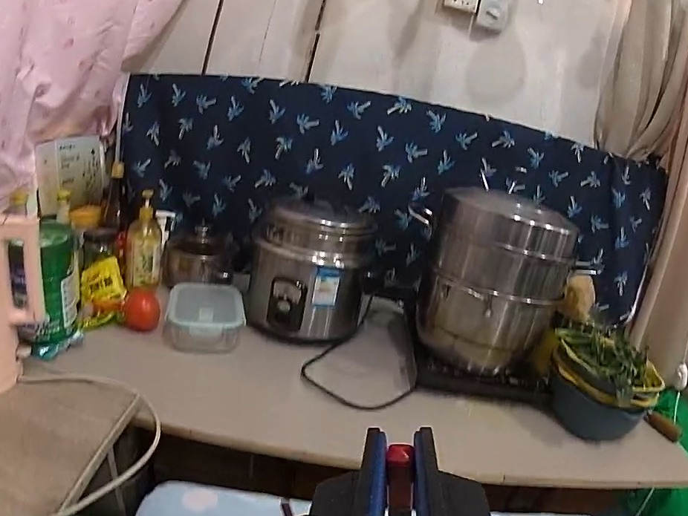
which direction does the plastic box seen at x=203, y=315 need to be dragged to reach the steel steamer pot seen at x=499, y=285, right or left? right
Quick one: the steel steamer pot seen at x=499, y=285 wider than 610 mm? no
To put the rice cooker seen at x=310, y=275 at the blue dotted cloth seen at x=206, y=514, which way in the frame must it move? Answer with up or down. down
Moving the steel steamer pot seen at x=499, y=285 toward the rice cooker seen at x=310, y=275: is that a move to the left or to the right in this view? left
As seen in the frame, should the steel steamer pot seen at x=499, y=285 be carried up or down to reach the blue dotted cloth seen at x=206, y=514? down
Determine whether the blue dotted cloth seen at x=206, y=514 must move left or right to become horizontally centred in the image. right
